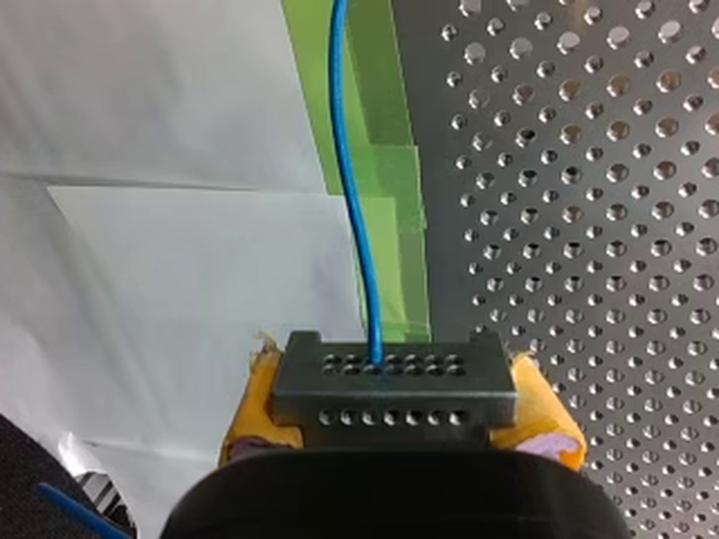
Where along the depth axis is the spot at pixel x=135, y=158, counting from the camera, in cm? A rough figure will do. 39 centimeters
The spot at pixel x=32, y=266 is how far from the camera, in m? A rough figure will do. 0.47 meters
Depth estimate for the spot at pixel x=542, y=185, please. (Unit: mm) 324 millimeters
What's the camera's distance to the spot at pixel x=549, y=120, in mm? 308 millimeters
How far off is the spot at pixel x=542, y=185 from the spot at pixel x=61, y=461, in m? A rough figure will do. 0.49 meters
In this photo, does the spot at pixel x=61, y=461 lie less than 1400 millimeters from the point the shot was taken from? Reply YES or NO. YES
